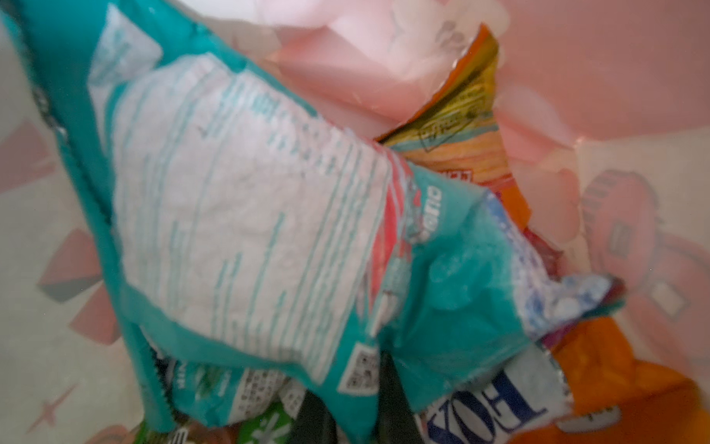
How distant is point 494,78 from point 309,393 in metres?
0.09

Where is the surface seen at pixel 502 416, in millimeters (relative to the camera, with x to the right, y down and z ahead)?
(56, 69, 100)

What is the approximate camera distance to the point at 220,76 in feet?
0.18

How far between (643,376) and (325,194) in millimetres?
99

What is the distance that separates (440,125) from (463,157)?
0.040ft

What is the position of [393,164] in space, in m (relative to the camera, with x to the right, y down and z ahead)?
(0.010, -0.014, 0.067)

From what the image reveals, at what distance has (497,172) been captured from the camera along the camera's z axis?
0.273 feet

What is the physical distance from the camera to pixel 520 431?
9.7cm

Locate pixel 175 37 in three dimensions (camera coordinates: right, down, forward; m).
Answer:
(-0.040, -0.039, 0.057)

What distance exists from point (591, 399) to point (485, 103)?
0.09 metres

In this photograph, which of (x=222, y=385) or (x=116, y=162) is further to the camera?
(x=222, y=385)

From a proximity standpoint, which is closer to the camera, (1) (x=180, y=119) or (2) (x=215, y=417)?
(1) (x=180, y=119)

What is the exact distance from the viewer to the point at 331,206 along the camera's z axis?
62mm

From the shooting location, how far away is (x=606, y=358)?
7.9 centimetres

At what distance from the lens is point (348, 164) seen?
62 millimetres

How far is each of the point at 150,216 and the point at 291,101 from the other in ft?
0.12

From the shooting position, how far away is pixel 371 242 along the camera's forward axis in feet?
0.21

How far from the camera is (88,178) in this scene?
6.1cm

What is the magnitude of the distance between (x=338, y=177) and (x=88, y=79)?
0.06 meters

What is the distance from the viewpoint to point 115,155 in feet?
0.18
